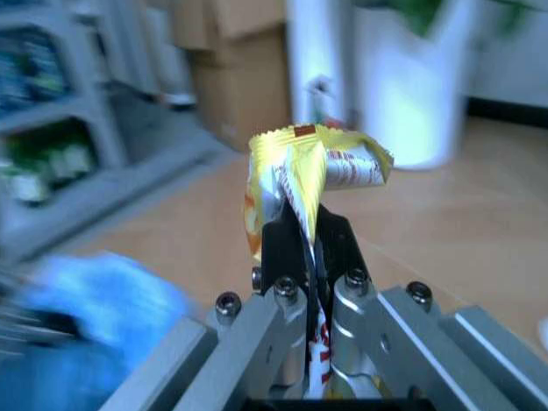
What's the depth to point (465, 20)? Around 850 mm
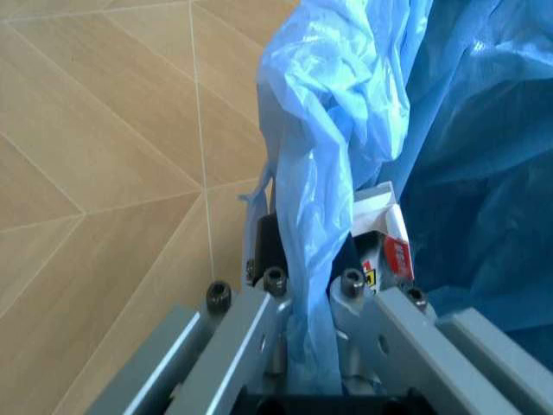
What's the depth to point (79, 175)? Around 497 mm
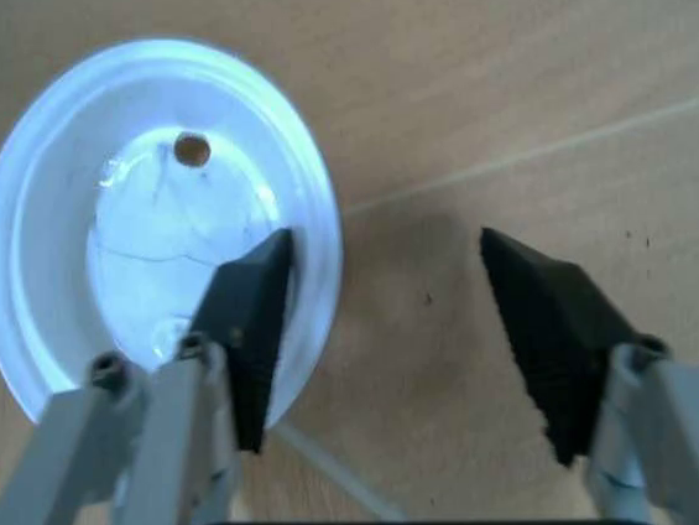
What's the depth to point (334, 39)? Around 154 mm
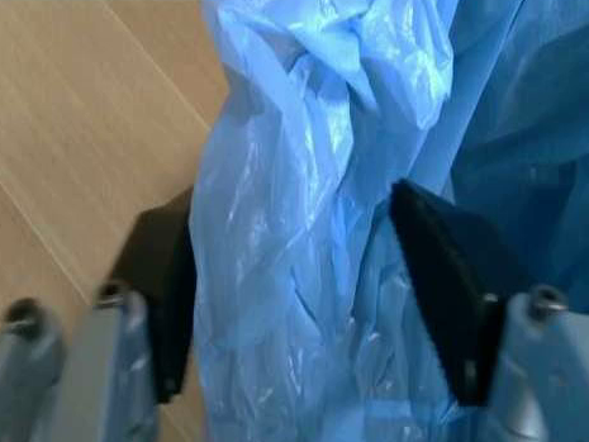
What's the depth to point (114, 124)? Around 326 mm
